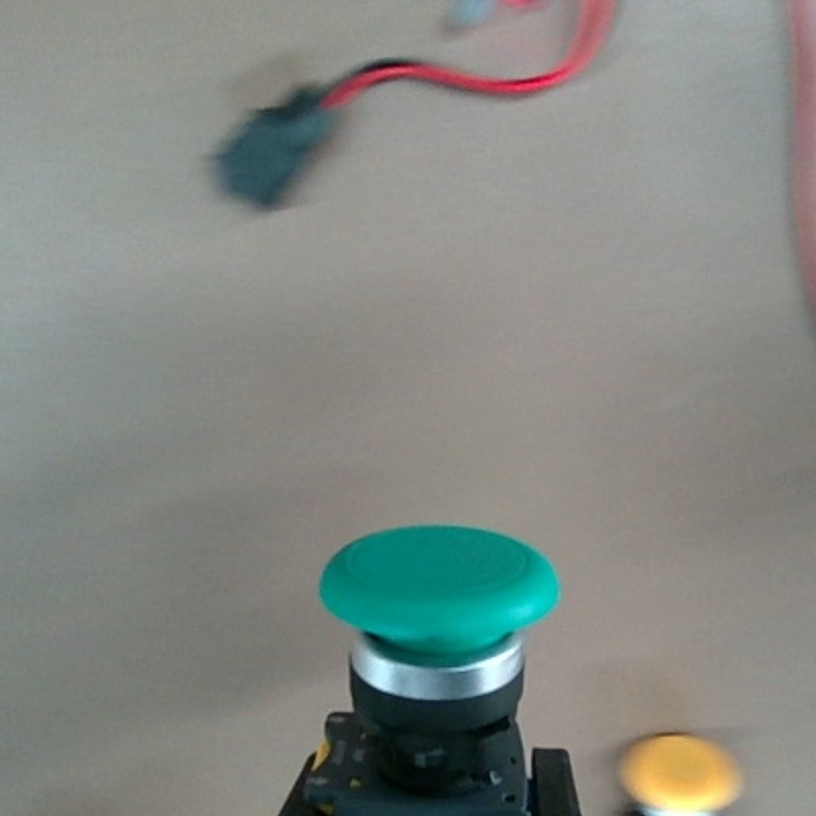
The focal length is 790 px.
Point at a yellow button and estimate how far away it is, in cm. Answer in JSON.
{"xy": [678, 778], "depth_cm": 30.5}
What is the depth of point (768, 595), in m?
0.305
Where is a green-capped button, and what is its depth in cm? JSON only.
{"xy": [438, 591], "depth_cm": 11.7}
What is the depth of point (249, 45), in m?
0.225
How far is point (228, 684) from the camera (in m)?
0.306
